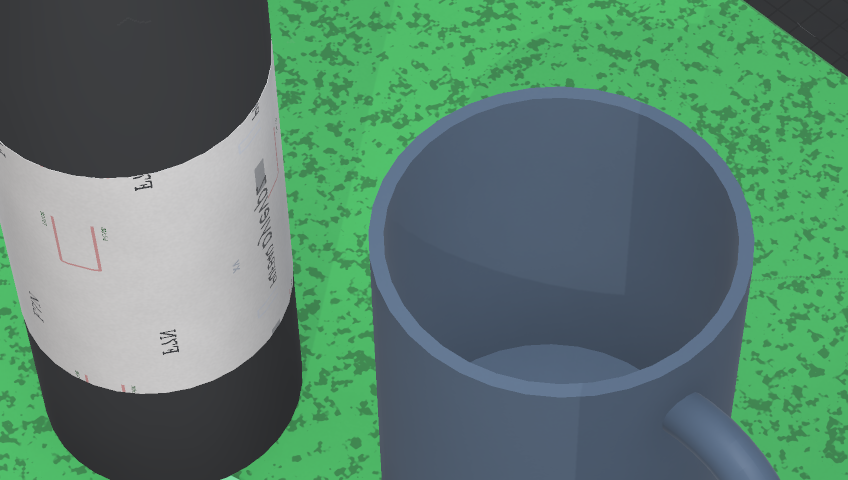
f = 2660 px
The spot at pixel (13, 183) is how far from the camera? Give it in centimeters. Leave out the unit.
51.9
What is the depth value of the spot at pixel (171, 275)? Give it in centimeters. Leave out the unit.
53.2
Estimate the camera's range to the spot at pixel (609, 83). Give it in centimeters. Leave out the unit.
66.7
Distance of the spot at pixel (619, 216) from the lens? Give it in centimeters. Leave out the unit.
56.9
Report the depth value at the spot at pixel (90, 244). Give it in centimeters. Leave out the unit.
52.3
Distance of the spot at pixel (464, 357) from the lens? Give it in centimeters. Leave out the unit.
60.8
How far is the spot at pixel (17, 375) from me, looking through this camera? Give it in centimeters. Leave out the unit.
61.8
